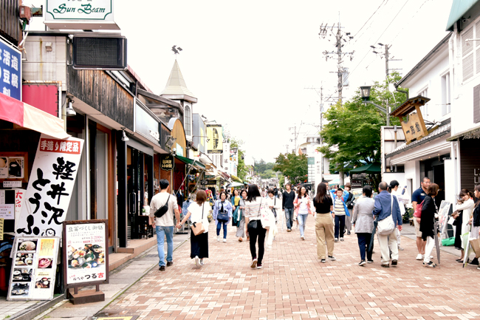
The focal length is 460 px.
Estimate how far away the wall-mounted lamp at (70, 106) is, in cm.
752.3
